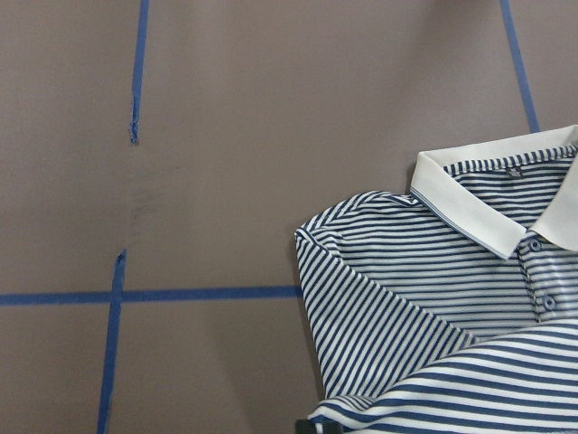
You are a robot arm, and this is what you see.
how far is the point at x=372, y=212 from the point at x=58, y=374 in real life 310 millimetres
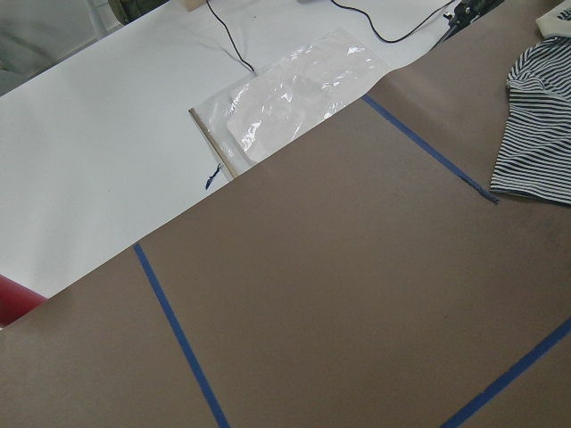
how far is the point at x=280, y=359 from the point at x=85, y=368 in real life 240 millimetres
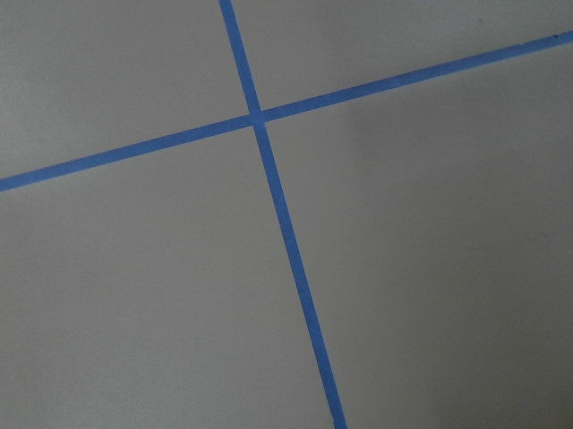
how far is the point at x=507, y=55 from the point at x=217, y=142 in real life 256 millimetres
